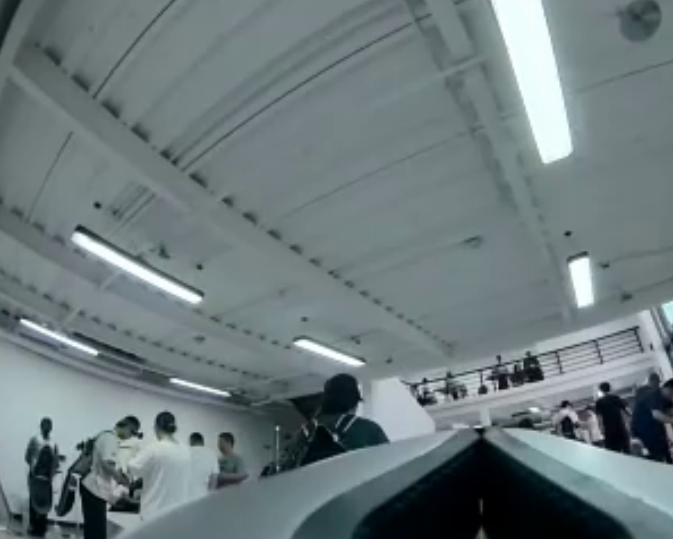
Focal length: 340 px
Query: How far away from the viewer does the point at <388, 168> sit (meters)? No need to be exact. Number only.
Result: 2.2
Query: How far is the point at <526, 16> away from the point at <508, 60> (meters)? No need to be exact. Number only.
Result: 0.2
Query: Please compare the point at <508, 60> and the point at <427, 44> and say which is nearer to the camera.
Result: point at <508, 60>
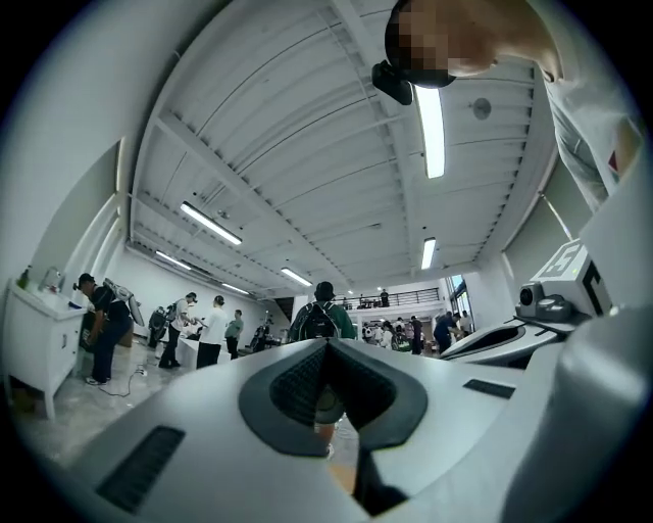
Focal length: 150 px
Query: How far away from the viewer does the point at <385, 270> sit (meters)? No need to be exact. Number only.
Result: 4.0
Query: How far is the point at <385, 270> away from the point at <235, 271> (meters)? No need to be exact. Number only.
Result: 4.5
Query: Please compare the point at <207, 203> and the point at <318, 311> and say which is nearer to the camera.
Result: point at <318, 311>
